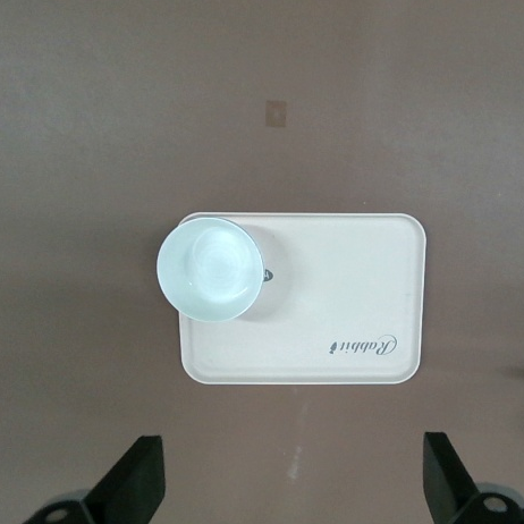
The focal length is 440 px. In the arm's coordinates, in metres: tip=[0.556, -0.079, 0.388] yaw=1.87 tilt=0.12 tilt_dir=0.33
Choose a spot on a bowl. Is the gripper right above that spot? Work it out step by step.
Bowl: at (208, 270)
Spot straight below the gripper: (313, 261)
Gap right in the image ≈ -0.128 m
Gap up in the image ≈ -0.004 m
Image right, in the arm's axes = (cos(yaw), sin(yaw)) = (cos(1.87), sin(1.87)) = (-0.295, 0.956)
Image up, in the arm's axes = (-sin(yaw), cos(yaw)) = (-0.956, -0.295)
Move = gap right × image right + gap up × image up = -0.128 × (-0.295, 0.956) + (-0.004) × (-0.956, -0.295) = (0.042, -0.121) m
New position = tip + move = (0.556, -0.079) + (0.042, -0.121) = (0.598, -0.200) m
Length of the move = √(0.042² + (-0.121)²) = 0.128 m
Lined up (within 0.02 m)? 0.128 ≥ 0.02, so no
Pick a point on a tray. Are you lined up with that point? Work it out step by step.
Tray: at (344, 289)
Spot straight below the gripper: (313, 261)
Gap right in the image ≈ 0.037 m
Gap up in the image ≈ -0.036 m
Image right, in the arm's axes = (cos(yaw), sin(yaw)) = (cos(1.87), sin(1.87)) = (-0.295, 0.956)
Image up, in the arm's axes = (-sin(yaw), cos(yaw)) = (-0.956, -0.295)
Move = gap right × image right + gap up × image up = 0.037 × (-0.295, 0.956) + (-0.036) × (-0.956, -0.295) = (0.024, 0.046) m
New position = tip + move = (0.556, -0.079) + (0.024, 0.046) = (0.580, -0.033) m
Length of the move = √(0.024² + 0.046²) = 0.052 m
Lined up (within 0.02 m)? 0.052 ≥ 0.02, so no
